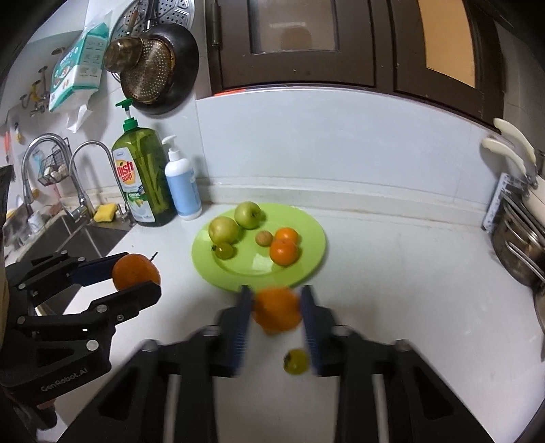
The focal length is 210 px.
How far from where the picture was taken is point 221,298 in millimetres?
278

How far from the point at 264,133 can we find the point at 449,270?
43.7 cm

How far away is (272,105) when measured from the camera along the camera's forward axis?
1.126ft

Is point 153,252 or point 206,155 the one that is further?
point 206,155

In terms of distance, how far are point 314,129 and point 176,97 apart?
0.296 metres

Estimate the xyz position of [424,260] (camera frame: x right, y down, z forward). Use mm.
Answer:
(262, 46, 300)

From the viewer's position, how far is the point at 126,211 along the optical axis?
17.89 inches

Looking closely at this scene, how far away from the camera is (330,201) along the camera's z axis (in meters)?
0.429

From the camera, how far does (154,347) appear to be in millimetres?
63

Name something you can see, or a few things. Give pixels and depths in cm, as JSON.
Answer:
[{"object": "yellow-green fruit", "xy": [295, 361], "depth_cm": 18.0}]

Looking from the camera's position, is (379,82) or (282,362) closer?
(282,362)

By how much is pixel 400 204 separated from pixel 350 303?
0.268m

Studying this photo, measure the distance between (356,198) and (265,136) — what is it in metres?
0.225

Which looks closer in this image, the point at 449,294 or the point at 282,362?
the point at 282,362

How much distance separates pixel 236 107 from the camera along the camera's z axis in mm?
357

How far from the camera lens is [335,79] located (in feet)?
1.105

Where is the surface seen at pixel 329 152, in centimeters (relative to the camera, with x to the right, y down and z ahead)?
(10.7, -16.0, 38.1)

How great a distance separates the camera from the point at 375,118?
0.315m
